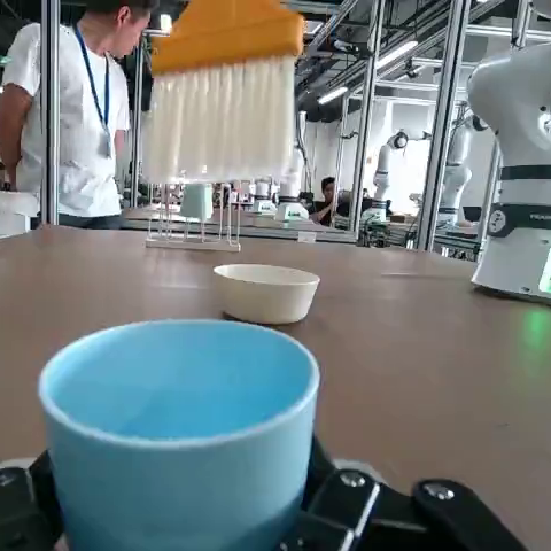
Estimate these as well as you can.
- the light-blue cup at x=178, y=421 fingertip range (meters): 0.009
